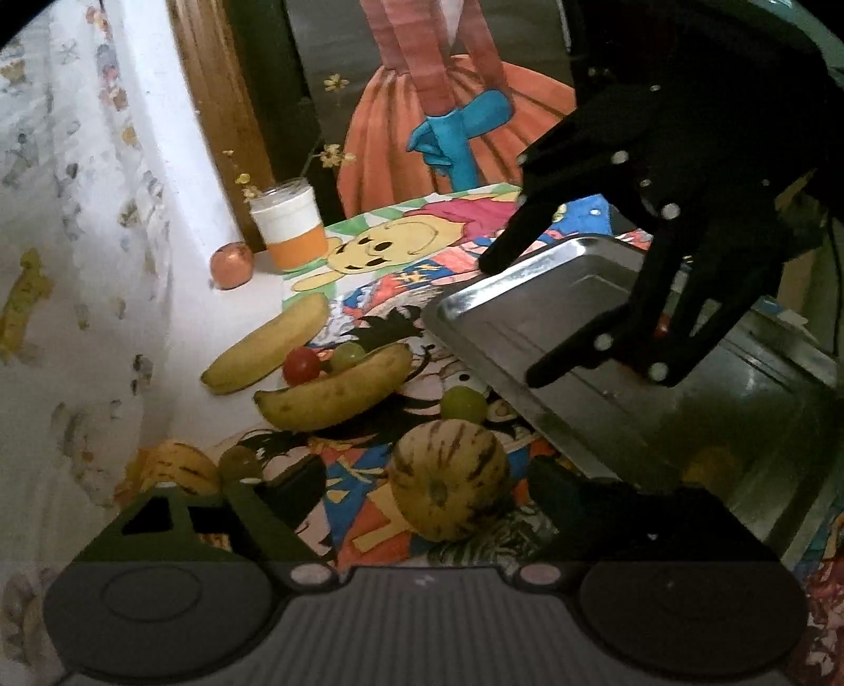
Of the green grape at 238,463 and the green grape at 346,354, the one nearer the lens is the green grape at 238,463.
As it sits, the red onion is 5.4 cm tall.
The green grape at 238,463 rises 2.4 cm from the table.
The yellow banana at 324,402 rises 2.8 cm from the table.
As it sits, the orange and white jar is 10.0 cm tall.
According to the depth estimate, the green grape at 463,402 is 21.1 cm from the camera.
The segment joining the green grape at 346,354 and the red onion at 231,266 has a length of 31.0 cm.
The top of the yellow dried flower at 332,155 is 13.6 cm above the table.
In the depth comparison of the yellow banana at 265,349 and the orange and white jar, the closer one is the yellow banana.
